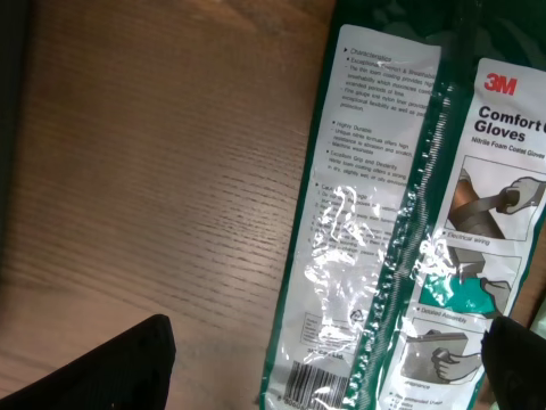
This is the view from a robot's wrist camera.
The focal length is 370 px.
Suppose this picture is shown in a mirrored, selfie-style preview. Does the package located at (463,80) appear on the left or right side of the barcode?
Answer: Left.
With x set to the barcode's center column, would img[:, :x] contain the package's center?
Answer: No.
